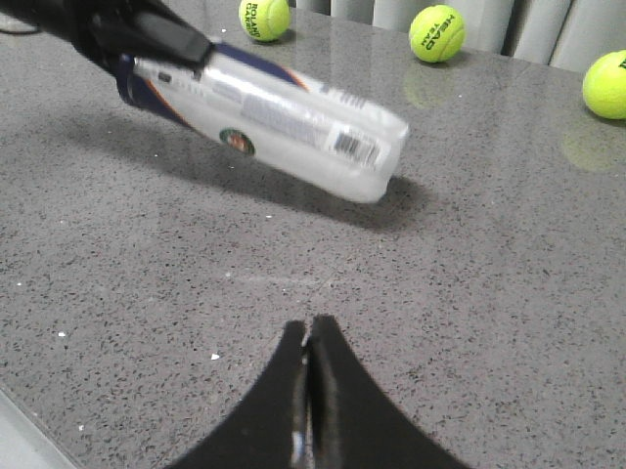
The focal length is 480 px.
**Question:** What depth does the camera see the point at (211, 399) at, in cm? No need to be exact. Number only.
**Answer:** 27

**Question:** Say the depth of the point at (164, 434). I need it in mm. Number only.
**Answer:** 260

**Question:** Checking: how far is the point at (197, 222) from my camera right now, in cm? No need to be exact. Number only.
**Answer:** 39

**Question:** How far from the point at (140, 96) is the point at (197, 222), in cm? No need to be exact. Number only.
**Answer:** 10

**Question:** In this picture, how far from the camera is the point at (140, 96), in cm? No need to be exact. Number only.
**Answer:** 35

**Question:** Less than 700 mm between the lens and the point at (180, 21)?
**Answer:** Yes

